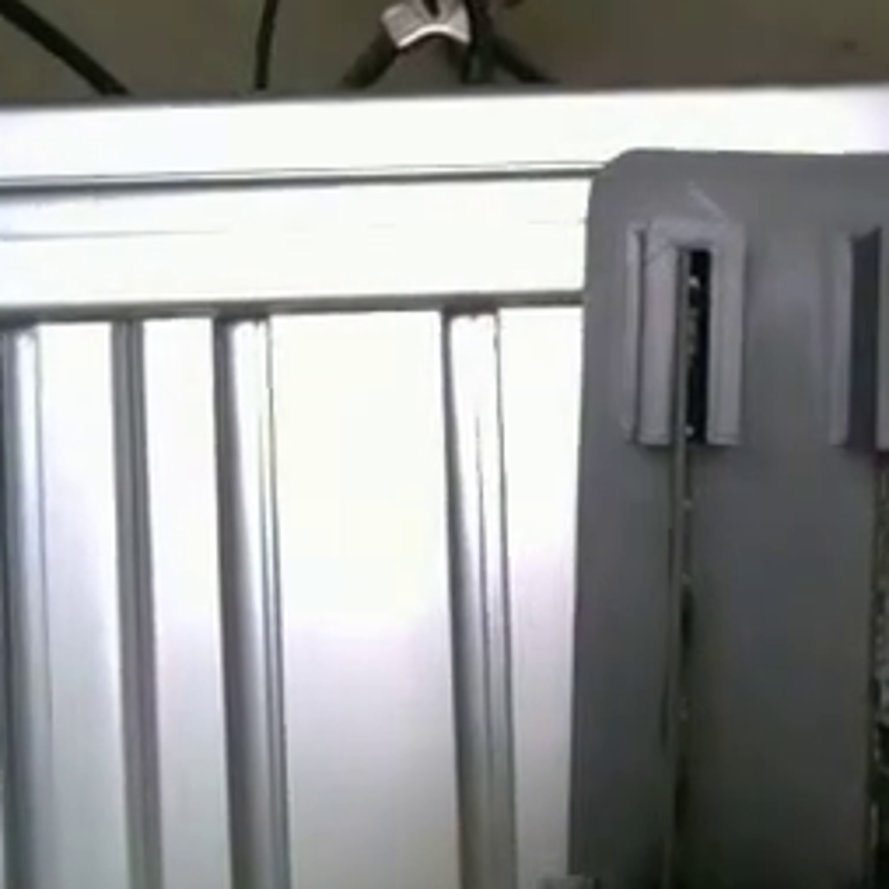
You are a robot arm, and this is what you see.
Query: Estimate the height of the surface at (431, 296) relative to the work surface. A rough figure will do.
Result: 0 mm
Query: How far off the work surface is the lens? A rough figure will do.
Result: 241 mm
